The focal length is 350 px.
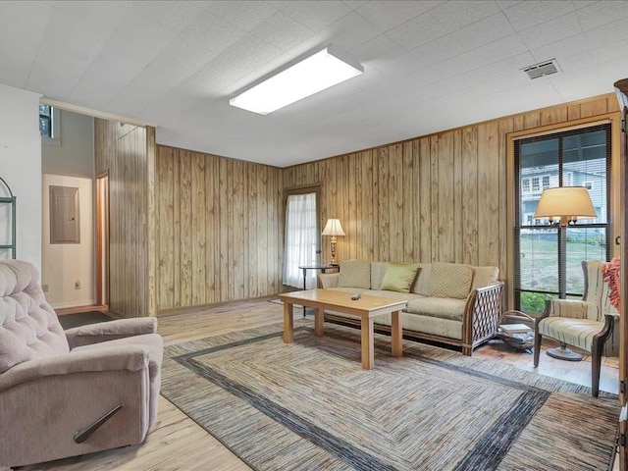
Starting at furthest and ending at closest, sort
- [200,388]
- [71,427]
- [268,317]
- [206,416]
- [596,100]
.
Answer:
1. [268,317]
2. [596,100]
3. [200,388]
4. [206,416]
5. [71,427]

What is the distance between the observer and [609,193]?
3334mm

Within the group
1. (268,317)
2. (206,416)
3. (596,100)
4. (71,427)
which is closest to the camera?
(71,427)

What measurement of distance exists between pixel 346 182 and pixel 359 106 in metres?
2.16

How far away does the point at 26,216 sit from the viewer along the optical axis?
3115mm

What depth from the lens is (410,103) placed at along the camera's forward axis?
3566 millimetres

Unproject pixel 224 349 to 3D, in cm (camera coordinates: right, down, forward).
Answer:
(-91, 116, 351)

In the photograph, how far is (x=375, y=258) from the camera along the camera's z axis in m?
5.31

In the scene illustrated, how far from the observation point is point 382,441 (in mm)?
1933

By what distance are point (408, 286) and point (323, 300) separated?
1.48m

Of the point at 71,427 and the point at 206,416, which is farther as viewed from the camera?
the point at 206,416

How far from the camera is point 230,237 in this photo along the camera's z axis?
6.06m

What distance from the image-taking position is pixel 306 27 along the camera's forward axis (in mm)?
2264

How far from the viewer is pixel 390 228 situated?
5125 millimetres

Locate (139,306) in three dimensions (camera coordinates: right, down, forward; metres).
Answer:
(-2.26, 0.92, 4.50)

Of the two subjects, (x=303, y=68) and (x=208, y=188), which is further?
(x=208, y=188)

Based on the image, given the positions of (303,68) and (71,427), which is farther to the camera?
(303,68)

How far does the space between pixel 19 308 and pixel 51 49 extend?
1862 millimetres

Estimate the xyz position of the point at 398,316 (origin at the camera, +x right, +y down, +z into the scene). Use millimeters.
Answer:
(816, 779, 3340)

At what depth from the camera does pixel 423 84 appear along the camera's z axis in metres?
3.12

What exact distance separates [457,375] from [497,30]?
2569 mm

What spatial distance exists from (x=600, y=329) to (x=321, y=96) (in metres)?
3.03

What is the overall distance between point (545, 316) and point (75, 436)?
137 inches
